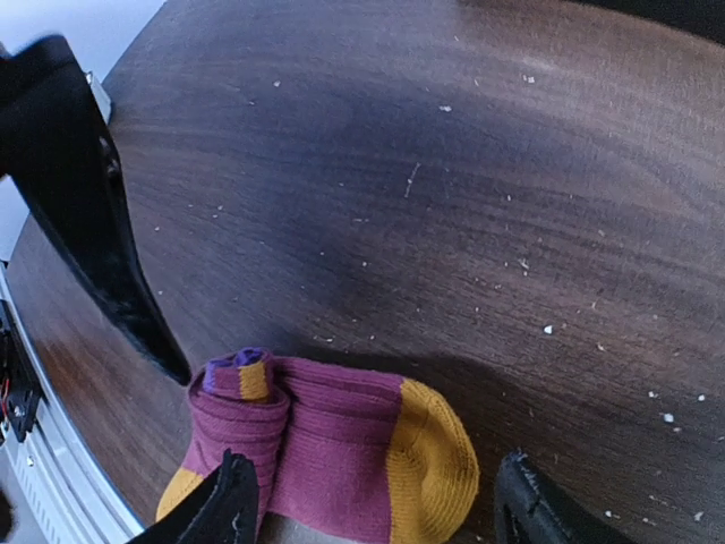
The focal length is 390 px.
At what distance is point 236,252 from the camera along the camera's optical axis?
7.78 inches

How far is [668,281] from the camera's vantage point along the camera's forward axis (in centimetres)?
11.9

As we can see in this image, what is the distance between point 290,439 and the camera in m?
0.141

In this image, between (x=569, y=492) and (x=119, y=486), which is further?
(x=119, y=486)

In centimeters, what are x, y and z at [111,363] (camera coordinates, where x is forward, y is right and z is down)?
(21.3, -17.2, 6.3)

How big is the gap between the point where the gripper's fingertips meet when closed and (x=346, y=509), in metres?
0.051

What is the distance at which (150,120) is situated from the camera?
0.287m

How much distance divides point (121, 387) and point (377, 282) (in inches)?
7.12

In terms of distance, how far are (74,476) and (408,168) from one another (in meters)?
0.315

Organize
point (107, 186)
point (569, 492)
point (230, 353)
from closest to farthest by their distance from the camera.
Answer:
1. point (107, 186)
2. point (569, 492)
3. point (230, 353)

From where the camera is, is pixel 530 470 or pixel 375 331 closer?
pixel 530 470

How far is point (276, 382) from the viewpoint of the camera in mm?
146

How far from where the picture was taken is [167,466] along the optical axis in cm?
17.4

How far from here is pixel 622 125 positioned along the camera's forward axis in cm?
14.4

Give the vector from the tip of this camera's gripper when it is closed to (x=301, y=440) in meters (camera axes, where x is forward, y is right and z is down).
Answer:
(0.047, -0.027, 0.012)

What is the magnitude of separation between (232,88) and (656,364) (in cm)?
30.1

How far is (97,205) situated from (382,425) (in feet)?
0.377

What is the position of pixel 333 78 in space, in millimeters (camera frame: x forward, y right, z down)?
(215, -21, -116)

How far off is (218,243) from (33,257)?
0.314 meters

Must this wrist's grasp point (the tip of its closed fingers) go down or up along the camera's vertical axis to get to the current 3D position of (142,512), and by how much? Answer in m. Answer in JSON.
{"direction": "down", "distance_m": 0.092}

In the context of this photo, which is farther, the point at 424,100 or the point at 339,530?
the point at 424,100

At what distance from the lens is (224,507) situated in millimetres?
69

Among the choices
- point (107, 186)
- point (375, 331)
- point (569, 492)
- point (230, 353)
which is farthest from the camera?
point (230, 353)

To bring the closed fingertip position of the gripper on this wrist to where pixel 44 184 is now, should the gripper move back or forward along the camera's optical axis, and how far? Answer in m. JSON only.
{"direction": "back", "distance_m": 0.038}

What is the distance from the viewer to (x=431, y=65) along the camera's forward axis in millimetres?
192

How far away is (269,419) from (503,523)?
0.296 feet

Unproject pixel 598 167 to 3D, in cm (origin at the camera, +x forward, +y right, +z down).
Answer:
(14.3, 10.1, -4.5)
